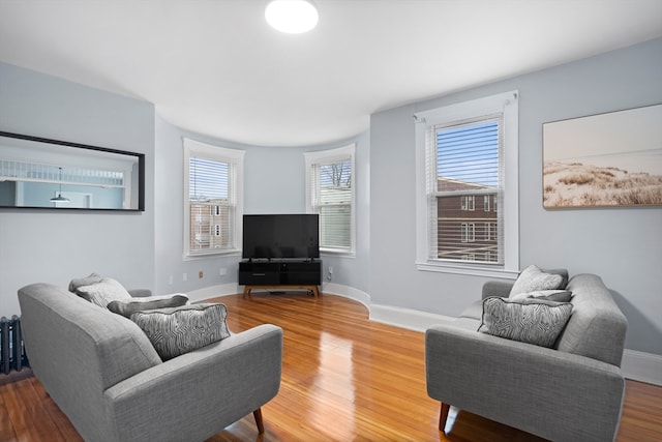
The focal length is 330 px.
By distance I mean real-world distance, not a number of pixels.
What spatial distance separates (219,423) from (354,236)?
155 inches

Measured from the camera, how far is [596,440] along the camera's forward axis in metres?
1.41

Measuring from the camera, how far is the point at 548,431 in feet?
4.97

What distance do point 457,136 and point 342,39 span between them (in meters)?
1.71

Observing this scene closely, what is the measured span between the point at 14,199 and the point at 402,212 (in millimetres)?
3571

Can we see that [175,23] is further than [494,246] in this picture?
No

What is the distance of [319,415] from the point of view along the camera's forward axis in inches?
81.3

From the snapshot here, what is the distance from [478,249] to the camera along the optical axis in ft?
11.0

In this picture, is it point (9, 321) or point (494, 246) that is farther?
point (494, 246)

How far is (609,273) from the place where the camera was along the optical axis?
8.69 ft

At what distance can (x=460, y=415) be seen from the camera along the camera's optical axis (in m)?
2.04

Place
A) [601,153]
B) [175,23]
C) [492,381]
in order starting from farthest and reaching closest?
[601,153]
[175,23]
[492,381]

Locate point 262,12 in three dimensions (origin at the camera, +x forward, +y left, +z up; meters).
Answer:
(2.07, 0.43, 1.29)

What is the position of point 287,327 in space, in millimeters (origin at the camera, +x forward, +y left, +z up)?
(3764, 498, -1206)

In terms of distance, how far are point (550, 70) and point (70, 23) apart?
3682 mm

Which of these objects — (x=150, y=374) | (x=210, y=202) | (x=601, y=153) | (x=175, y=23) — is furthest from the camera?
(x=210, y=202)

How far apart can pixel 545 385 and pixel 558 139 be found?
2192mm

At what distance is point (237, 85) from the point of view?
318 cm

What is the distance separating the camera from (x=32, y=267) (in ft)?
9.21

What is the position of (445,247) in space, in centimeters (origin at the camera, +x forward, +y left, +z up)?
(355, -122, -29)

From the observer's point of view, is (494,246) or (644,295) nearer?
(644,295)

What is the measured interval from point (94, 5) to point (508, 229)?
357cm

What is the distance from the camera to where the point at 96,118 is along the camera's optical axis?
3217 millimetres
